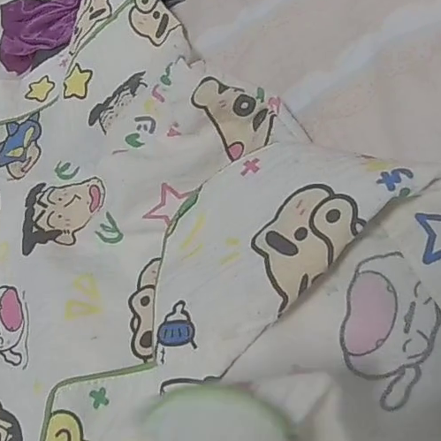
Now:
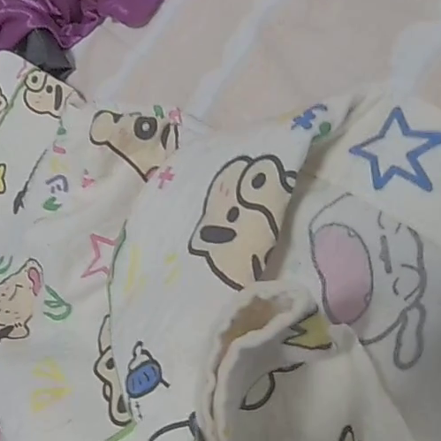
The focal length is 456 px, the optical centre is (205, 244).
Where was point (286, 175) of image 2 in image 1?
[357, 221]
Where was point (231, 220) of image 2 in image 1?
[297, 238]
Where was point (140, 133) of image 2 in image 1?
[238, 109]
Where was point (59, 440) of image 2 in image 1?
[82, 351]
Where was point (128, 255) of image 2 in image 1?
[193, 219]
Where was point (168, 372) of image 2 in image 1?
[199, 337]
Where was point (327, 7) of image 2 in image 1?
out of view
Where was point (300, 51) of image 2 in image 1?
[407, 95]
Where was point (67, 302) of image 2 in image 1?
[121, 231]
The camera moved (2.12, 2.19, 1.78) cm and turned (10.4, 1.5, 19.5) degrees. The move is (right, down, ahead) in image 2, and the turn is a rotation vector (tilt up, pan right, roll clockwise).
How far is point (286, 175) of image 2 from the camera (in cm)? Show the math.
Match in image 1: (357, 221)
Lens distortion: small
Without the rotation = (357, 221) rotated by (-10.4, -1.5, -19.5) degrees = (341, 255)
Parallax in y = 255 - 175 = 80 px
Pixels from centre = 255 - 244 = 11 px
Depth = (focal length * move down - pixels from centre * move ahead) / parallax = (456 * 2.19 - 11 * 1.78) / 80 = (998.64 - 19.58) / 80 = 979.06 / 80 = 12.2 cm
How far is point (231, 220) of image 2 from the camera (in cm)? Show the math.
Match in image 1: (297, 238)
Lens distortion: small
Without the rotation = (297, 238) rotated by (-10.4, -1.5, -19.5) degrees = (292, 291)
Parallax in y = 291 - 220 = 71 px
Pixels from centre = 291 - 244 = 47 px
Depth = (focal length * move down - pixels from centre * move ahead) / parallax = (456 * 2.19 - 47 * 1.78) / 71 = (998.64 - 83.66) / 71 = 914.98 / 71 = 12.9 cm
